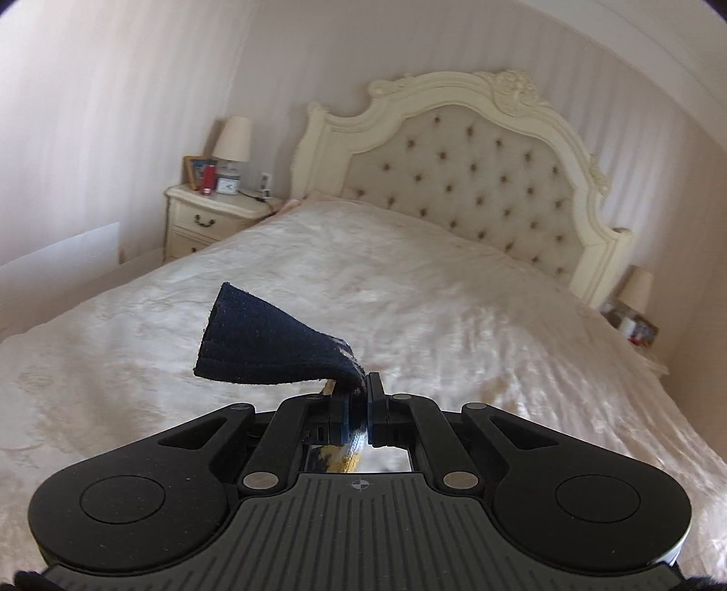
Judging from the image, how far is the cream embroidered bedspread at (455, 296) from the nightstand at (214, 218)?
In the real scene, the cream embroidered bedspread at (455, 296) and the nightstand at (214, 218) are separated by 109 cm, point to point.
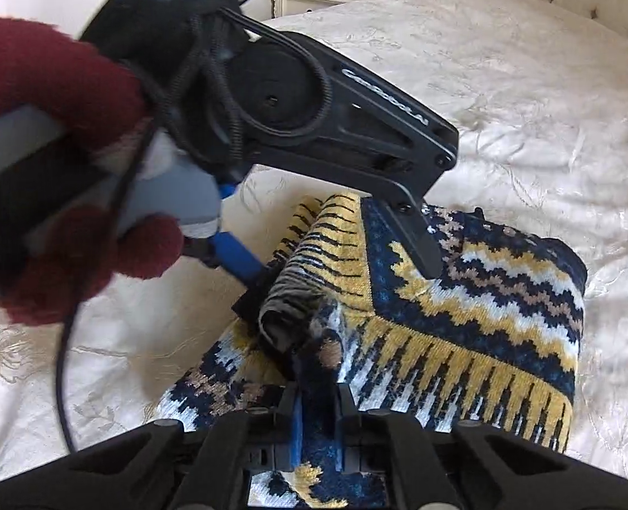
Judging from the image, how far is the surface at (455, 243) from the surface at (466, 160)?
In the real scene, the surface at (455, 243) and the surface at (466, 160) are separated by 18 cm, point to point.
